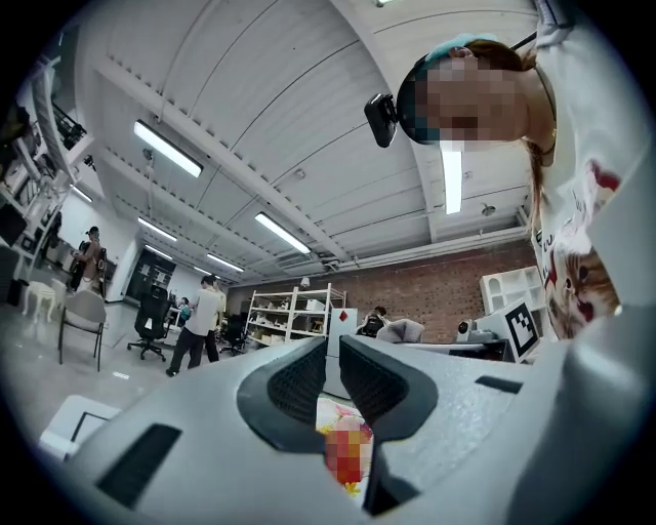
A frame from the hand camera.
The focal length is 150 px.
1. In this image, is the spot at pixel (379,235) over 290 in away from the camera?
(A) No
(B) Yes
A
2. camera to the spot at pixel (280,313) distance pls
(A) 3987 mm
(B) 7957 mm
A
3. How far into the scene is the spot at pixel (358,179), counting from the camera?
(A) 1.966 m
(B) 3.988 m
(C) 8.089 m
A
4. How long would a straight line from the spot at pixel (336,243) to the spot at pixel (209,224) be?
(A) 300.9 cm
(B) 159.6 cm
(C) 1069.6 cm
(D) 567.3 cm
A
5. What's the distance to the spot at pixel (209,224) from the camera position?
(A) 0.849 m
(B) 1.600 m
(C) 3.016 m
C
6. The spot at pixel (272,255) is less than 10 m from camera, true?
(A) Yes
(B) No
A
